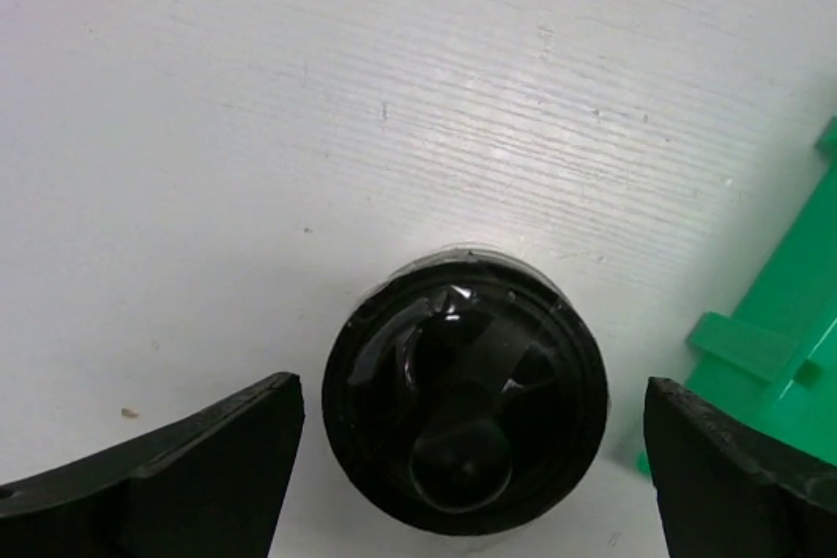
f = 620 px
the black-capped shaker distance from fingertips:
4 centimetres
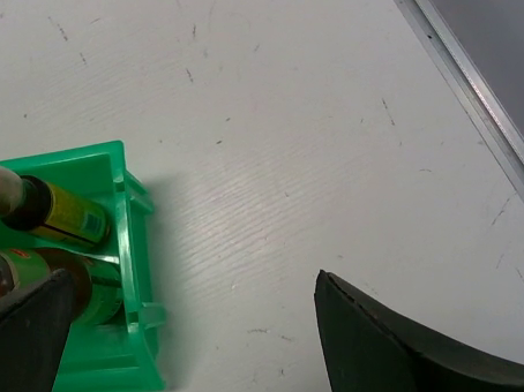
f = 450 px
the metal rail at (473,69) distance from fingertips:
37 centimetres
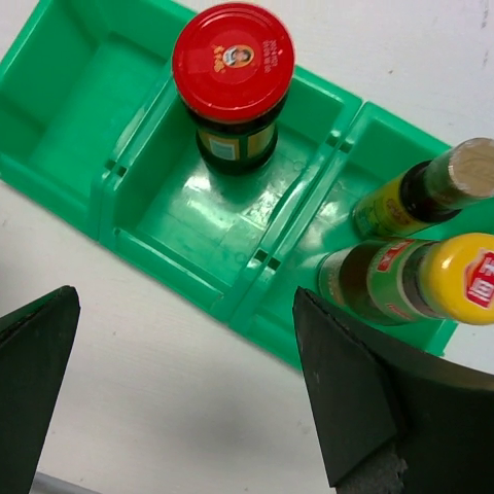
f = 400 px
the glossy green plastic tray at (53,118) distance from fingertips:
29 centimetres
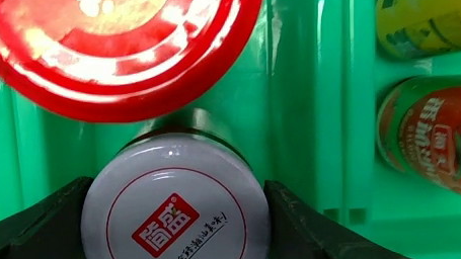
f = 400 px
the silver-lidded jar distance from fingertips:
3 centimetres
